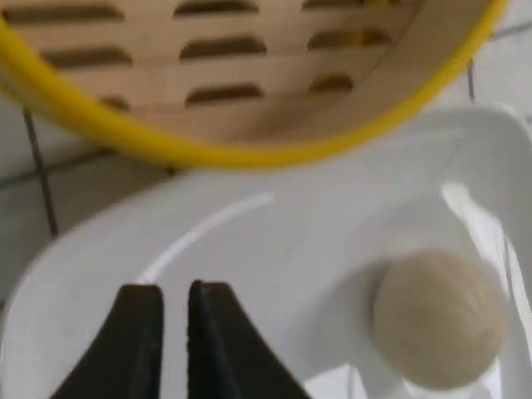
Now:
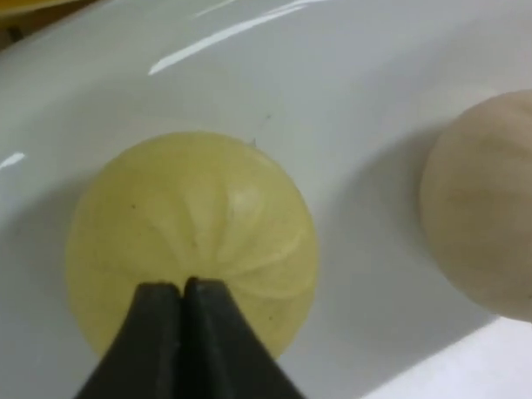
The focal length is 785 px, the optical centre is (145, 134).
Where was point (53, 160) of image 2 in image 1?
[181, 245]
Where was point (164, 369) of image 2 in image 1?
on the gripper
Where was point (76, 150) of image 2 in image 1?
[195, 240]
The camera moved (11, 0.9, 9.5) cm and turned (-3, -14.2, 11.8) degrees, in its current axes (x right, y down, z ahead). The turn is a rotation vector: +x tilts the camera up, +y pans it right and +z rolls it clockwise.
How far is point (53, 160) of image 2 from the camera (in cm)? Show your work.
Match in image 1: (181, 245)
Lens distortion: small
Without the rotation = (181, 245) rotated by (3, 14.2, -11.8) degrees = (399, 177)
Disparity in x = 399 - 53 = 346 px
Pixels from centre = 399 - 145 = 254 px
Depth = (focal length × move right - pixels from centre × move ahead) / disparity = (785 × 11 - 254 × 9.5) / 346 = (8635 - 2413) / 346 = 6222 / 346 = 18.0 cm
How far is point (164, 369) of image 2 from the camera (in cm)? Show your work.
Match in image 1: it moves with the camera, so can't triangulate
Estimated depth ≈ 8.8 cm
